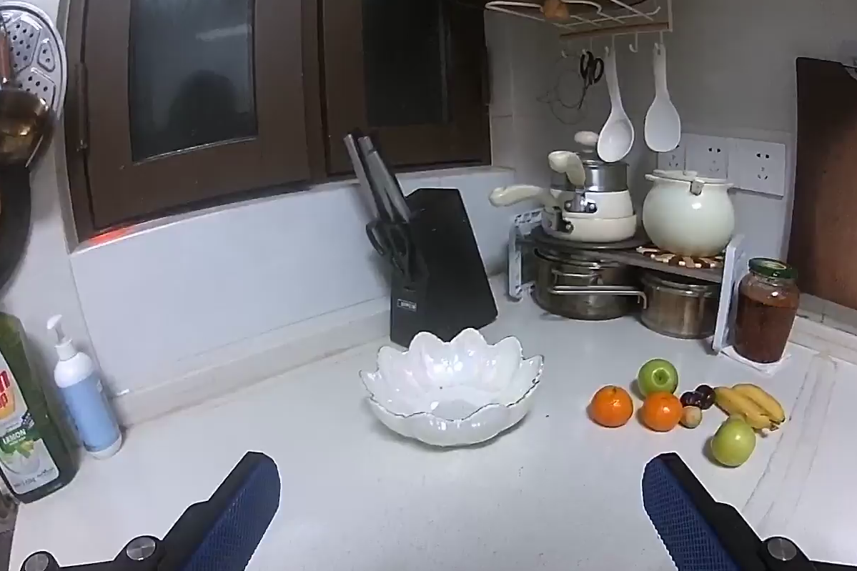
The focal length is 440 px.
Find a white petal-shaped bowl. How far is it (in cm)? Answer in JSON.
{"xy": [456, 392], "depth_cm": 52.9}
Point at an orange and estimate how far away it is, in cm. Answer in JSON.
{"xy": [610, 408], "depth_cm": 44.4}
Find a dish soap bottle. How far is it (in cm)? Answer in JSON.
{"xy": [94, 414], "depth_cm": 38.0}
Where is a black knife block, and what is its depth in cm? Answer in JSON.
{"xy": [444, 295], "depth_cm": 63.8}
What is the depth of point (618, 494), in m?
0.36
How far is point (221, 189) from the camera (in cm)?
51.8
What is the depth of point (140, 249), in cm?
44.3
